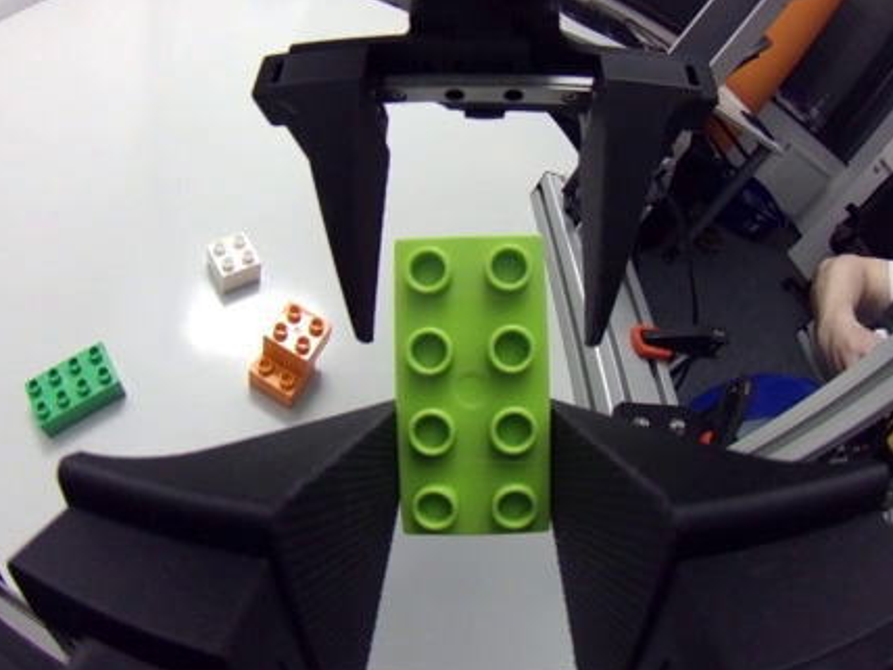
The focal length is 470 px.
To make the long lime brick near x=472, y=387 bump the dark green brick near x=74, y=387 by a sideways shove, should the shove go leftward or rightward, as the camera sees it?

leftward

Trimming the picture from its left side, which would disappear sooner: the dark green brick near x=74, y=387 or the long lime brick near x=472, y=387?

the dark green brick

